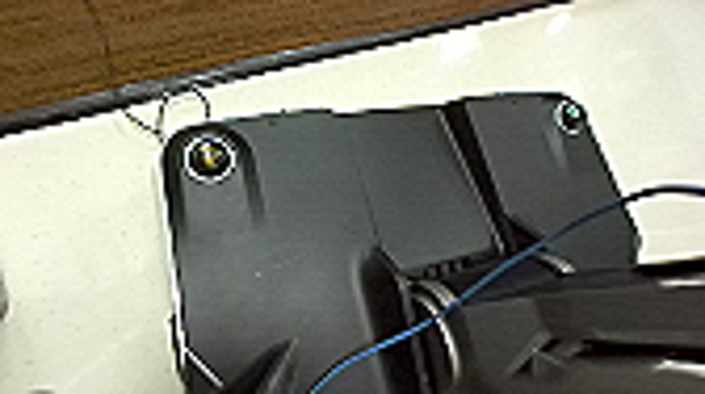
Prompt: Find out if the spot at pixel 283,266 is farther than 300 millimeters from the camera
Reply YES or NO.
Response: YES

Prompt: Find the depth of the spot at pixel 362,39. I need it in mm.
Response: about 869 millimeters

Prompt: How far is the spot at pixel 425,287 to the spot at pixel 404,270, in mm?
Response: about 79 millimeters

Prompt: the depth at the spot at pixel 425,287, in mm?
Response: about 402 millimeters

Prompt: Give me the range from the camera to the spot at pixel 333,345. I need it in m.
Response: about 0.410 meters

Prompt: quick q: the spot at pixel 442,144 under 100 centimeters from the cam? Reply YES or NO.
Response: YES

